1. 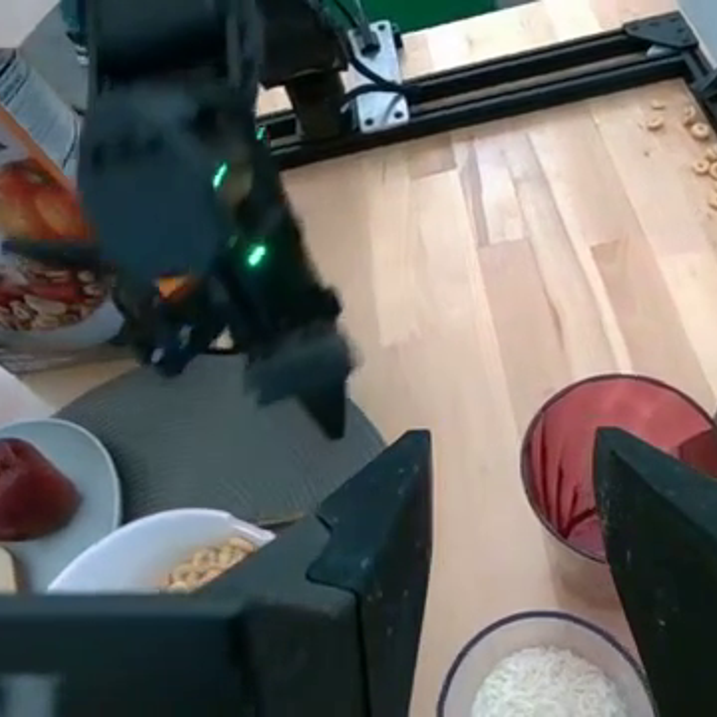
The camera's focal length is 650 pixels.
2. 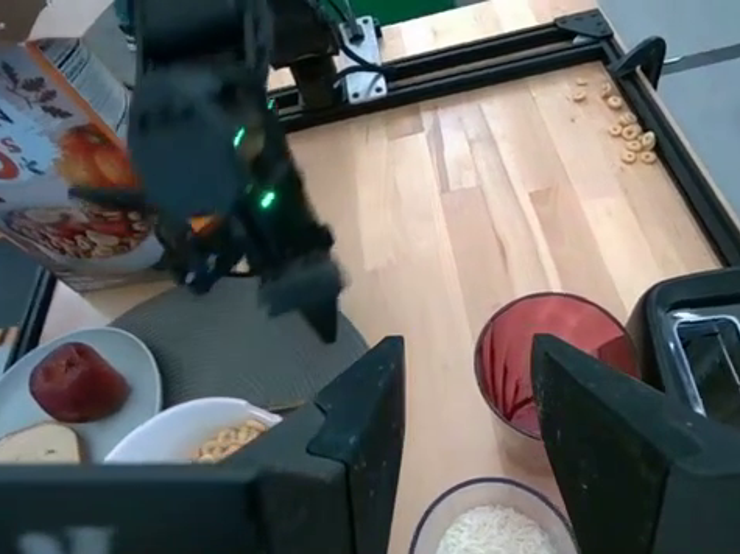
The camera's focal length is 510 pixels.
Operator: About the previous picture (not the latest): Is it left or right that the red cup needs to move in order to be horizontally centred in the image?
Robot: left
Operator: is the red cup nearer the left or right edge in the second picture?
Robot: right
